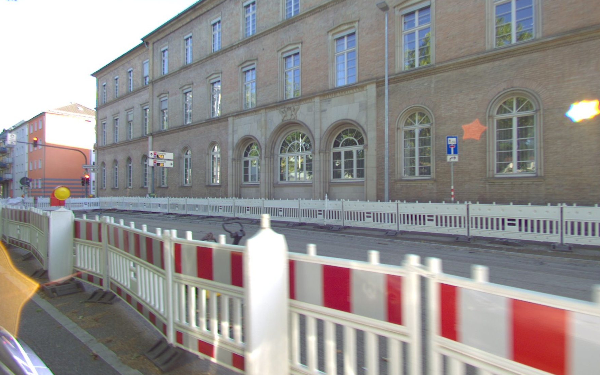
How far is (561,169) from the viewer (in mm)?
10389

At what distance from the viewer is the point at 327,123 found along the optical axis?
51.9 ft

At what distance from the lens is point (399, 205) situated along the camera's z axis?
1137cm

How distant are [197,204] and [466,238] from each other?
1399cm

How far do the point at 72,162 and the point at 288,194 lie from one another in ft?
144

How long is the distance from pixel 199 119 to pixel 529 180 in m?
18.7

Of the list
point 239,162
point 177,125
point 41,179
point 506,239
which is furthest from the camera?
point 41,179

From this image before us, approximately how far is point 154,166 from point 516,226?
2112 cm

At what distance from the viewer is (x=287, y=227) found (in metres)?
13.8

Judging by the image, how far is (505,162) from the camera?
11548 millimetres

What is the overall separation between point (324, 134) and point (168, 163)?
13191mm

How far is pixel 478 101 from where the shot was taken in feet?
38.8

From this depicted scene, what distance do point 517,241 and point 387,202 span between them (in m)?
5.07

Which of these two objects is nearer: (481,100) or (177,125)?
(481,100)

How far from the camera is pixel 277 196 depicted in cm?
1834

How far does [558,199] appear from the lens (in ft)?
34.2

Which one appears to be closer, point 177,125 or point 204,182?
point 204,182

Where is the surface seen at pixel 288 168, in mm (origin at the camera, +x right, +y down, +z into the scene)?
(-599, -979, 18197)

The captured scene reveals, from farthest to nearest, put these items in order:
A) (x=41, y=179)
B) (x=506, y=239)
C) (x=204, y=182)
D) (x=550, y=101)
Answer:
(x=41, y=179) → (x=204, y=182) → (x=550, y=101) → (x=506, y=239)

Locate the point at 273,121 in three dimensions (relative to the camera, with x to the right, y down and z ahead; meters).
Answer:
(-1.46, -3.47, 18.14)

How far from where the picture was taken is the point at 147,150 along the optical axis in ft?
91.2

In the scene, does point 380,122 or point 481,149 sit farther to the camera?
point 380,122

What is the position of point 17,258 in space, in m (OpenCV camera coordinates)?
(-6.23, 1.52, 7.29)
